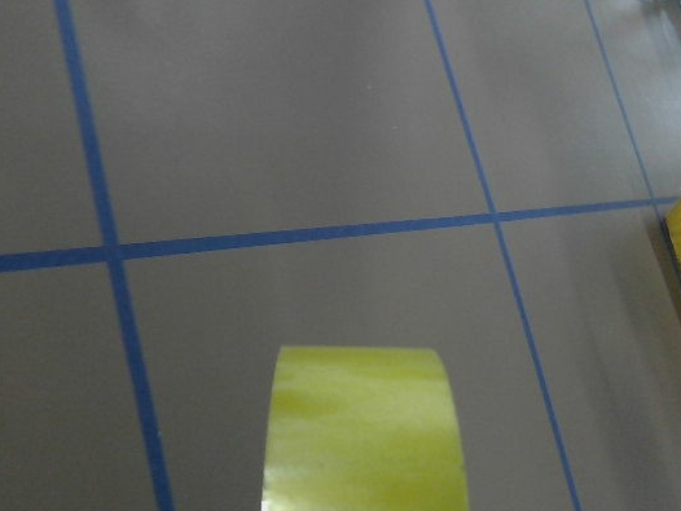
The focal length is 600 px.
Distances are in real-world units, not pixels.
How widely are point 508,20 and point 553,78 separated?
0.099m

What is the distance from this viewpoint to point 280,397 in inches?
6.41

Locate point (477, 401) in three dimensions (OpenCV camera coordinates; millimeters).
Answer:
(121, 130, 541)

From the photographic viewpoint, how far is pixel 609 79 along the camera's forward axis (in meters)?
0.890

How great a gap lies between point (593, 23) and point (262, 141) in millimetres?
679

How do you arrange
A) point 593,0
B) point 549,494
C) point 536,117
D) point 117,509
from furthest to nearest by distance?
point 593,0 > point 536,117 > point 549,494 > point 117,509

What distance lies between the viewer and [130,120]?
0.396 m

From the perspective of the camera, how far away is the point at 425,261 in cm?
54.4

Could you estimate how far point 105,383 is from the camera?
34.7cm

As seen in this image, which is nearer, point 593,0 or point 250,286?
point 250,286

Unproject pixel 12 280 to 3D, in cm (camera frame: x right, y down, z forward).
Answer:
(-18.3, 1.4, 32.9)

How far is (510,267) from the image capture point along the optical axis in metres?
0.624

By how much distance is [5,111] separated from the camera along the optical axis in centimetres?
34.7

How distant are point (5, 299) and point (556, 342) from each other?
0.521 meters

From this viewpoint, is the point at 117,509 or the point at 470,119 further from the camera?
the point at 470,119

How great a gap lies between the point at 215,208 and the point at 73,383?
0.492ft

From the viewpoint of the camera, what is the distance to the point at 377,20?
0.588 metres

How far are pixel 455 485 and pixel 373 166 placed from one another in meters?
0.403

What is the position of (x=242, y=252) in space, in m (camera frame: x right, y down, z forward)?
(-0.070, -0.002, 0.427)

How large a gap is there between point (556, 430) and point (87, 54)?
53.1 cm

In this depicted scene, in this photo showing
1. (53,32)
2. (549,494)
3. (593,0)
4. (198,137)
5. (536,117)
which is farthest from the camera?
(593,0)

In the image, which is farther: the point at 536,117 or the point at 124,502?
the point at 536,117

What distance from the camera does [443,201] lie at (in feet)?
1.912
